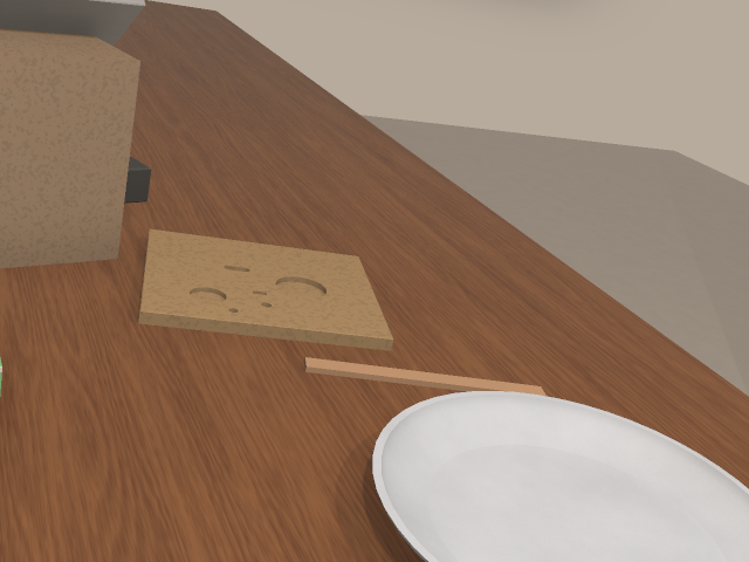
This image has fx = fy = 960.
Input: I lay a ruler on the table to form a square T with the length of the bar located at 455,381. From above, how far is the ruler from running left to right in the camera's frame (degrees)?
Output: 78 deg.
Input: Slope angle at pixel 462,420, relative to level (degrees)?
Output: 29 deg.
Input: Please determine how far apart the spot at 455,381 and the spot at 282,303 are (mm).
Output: 119 millimeters.
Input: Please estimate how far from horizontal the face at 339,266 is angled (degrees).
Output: 0 deg.
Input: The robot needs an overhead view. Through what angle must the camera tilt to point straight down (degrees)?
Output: 69 deg.
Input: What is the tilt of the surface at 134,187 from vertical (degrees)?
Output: 0 deg.
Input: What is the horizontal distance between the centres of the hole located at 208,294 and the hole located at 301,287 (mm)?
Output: 68 millimeters.
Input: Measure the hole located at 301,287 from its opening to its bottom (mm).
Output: 4 millimeters.
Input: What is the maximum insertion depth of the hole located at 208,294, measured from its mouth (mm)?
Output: 3 millimeters.
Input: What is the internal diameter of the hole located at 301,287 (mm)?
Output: 34 millimeters.
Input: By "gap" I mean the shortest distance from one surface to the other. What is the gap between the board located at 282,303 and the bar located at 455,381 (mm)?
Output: 27 millimeters.
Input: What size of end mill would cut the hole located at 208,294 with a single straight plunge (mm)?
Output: 22 millimeters.
